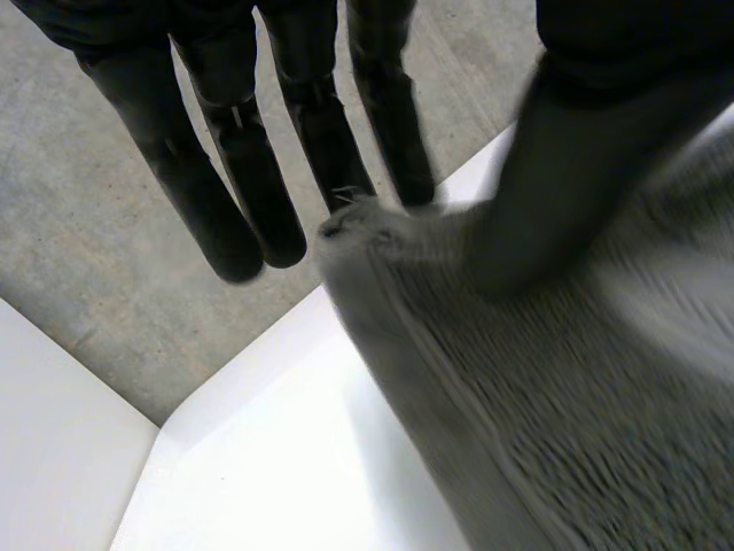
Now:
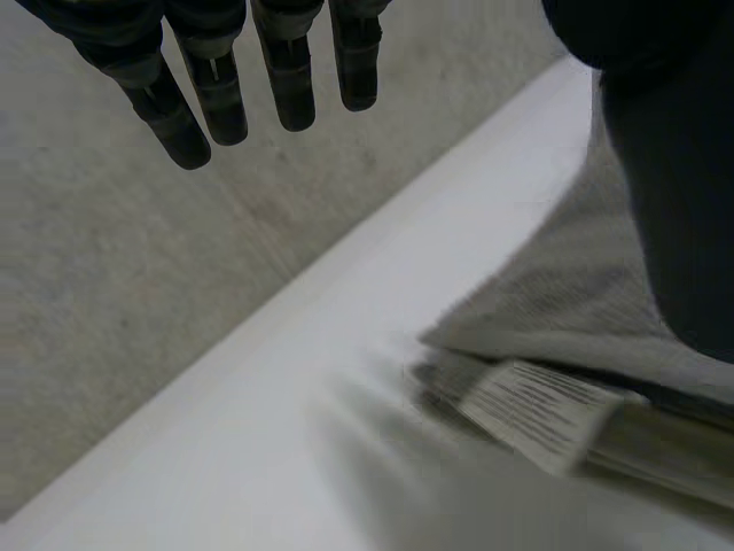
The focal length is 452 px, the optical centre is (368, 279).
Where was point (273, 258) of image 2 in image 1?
[476, 109]
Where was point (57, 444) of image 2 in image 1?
[260, 301]
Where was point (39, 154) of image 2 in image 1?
out of view
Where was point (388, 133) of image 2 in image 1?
out of view
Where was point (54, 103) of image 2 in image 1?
out of view
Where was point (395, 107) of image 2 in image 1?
out of view
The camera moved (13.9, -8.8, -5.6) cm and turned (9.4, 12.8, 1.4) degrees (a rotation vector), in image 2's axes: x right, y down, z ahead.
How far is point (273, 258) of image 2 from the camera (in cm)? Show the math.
In image 1: (476, 109)
Lens distortion: small
With the camera's turn undone = (476, 109) rotated by (-9.4, -12.8, -1.4) degrees = (367, 192)
Disparity in x = 367 - 273 = 94 px
Pixels from centre = 367 - 368 = -1 px
Depth = (focal length · move right - pixels from centre · move ahead) / disparity = (452 · 13.9 - (-1) · (-5.6)) / 94 = (6282.8 - 5.6) / 94 = 6277.2 / 94 = 66.8 cm
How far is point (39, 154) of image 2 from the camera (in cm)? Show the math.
In image 1: out of view, so can't triangulate
Estimated depth ≈ 53.0 cm
